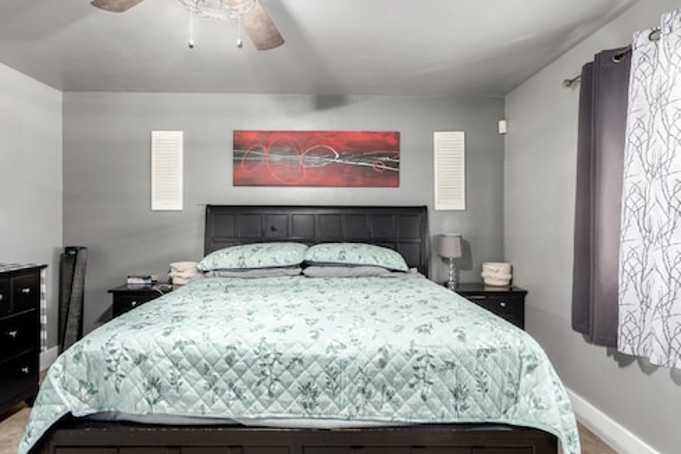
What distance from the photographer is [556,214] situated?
11.1 feet

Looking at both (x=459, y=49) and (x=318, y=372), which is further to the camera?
(x=459, y=49)

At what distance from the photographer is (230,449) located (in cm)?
170

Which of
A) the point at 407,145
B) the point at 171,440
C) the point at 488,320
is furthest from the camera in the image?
the point at 407,145

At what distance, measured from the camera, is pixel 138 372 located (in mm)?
1697

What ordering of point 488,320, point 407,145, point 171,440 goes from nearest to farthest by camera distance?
point 171,440
point 488,320
point 407,145

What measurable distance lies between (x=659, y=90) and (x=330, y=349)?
194cm

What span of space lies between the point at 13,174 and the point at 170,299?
2165 mm

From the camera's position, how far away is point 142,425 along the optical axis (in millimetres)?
1711

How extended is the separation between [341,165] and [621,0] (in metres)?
2.33

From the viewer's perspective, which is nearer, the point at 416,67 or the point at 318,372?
the point at 318,372

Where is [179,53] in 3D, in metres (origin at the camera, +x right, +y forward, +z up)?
(-1.14, 3.26, 1.22)

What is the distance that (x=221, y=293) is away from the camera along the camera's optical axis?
2642 mm

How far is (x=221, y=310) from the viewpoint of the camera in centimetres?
214

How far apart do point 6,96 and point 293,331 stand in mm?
3274

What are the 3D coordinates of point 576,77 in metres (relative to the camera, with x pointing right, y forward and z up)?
(1.55, 3.13, 0.99)

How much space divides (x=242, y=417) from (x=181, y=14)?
2.27 metres

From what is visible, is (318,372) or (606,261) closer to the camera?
(318,372)

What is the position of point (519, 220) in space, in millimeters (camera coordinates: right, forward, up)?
(1534, 4029, 54)

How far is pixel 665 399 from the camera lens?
230 cm

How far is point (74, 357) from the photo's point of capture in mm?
1696

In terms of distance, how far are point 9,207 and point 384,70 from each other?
3121mm

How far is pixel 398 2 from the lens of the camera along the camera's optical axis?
2.55m
